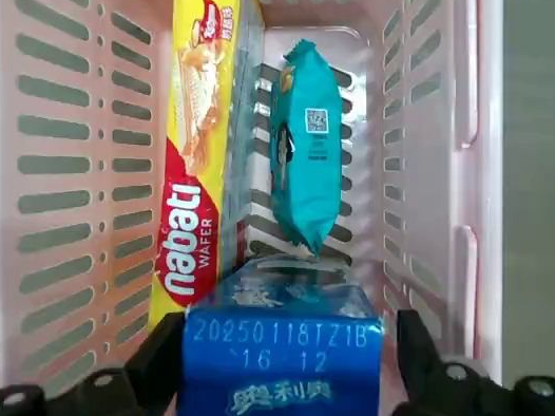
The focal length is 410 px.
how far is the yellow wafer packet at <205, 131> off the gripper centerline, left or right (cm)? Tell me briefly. 4.5 cm left, roughly.
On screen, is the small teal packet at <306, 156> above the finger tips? Yes.
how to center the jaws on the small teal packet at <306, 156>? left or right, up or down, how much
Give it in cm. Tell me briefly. Move 0.1 cm right and 5.5 cm up.
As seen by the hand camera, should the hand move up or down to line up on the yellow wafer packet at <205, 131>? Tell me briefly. That's a move up.
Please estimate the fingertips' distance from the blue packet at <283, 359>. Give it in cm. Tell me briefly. The blue packet at <283, 359> is 3.9 cm away.
